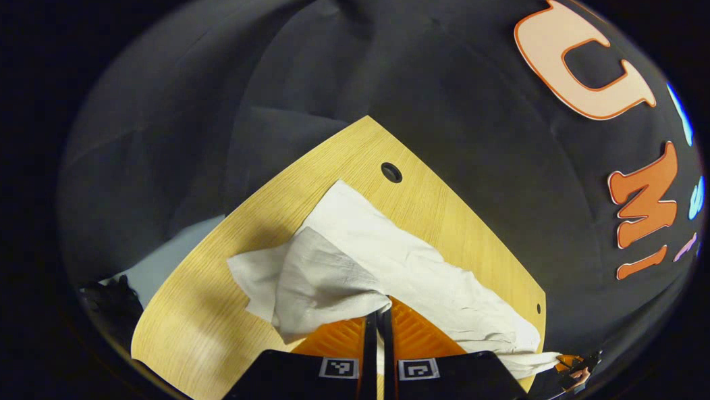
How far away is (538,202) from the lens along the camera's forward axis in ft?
1.53

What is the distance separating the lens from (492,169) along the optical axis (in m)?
0.49

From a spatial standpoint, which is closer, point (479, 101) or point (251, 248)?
point (251, 248)

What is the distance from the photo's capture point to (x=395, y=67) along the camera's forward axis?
0.43 metres

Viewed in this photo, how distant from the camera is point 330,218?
0.34 metres

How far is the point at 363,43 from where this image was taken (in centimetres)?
37.9

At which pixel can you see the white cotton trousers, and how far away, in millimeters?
(407, 263), 363 millimeters

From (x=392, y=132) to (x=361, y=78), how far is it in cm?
19.5

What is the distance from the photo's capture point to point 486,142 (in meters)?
0.46

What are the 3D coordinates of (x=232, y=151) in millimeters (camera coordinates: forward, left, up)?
(528, 350, 157)

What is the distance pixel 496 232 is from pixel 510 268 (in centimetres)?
16.4

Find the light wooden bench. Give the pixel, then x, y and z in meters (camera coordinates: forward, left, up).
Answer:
(218, 311), at (0.183, 0.166, -0.142)

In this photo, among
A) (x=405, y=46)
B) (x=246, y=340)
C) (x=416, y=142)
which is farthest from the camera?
(x=416, y=142)

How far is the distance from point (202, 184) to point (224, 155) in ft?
0.42

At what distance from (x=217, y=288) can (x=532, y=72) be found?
27.63 inches

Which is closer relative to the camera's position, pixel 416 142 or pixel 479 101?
pixel 479 101

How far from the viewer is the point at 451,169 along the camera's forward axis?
563mm

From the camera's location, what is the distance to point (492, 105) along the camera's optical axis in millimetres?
382

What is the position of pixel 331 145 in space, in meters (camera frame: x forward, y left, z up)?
(0.449, 0.053, 0.132)
